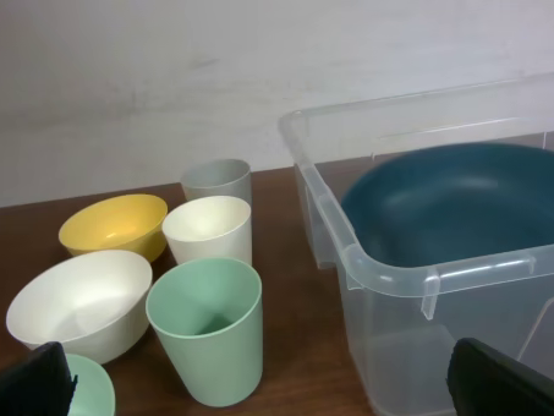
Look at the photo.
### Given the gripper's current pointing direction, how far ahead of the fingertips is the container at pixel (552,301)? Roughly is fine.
8 cm more.

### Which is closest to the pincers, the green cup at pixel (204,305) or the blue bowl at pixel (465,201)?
The green cup is nearer.

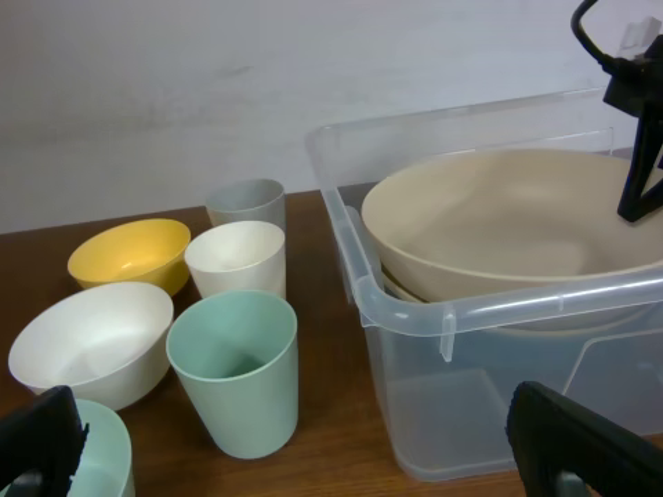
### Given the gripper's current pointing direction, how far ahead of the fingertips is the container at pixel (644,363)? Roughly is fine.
9 cm more.

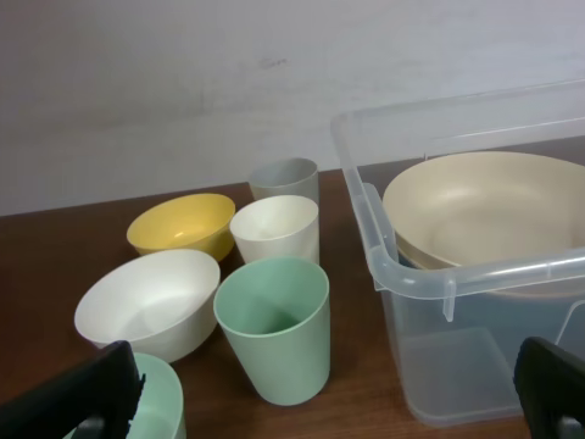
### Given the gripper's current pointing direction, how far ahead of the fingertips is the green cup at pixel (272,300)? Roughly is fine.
17 cm more.

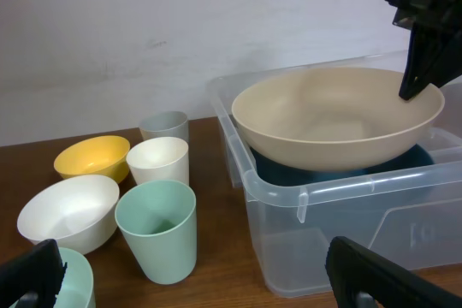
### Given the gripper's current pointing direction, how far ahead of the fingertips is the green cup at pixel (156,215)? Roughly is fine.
17 cm more.

